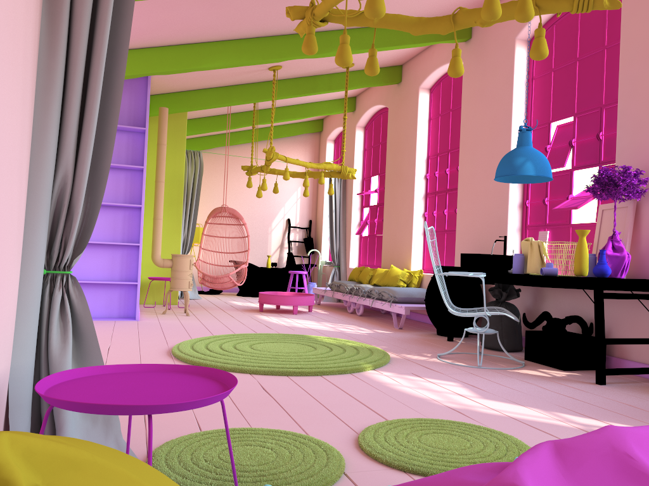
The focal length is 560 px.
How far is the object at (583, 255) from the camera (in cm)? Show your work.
Endpoints: (583, 229), (581, 276)
Actual size ≈ 39.0 cm
Size in the image = sqrt((583 - 581)^2 + (276 - 229)^2) = 47 px
Distance from the camera = focal length * actual size / size in the image = 560 * 39.0 / 47 = 464.7 cm
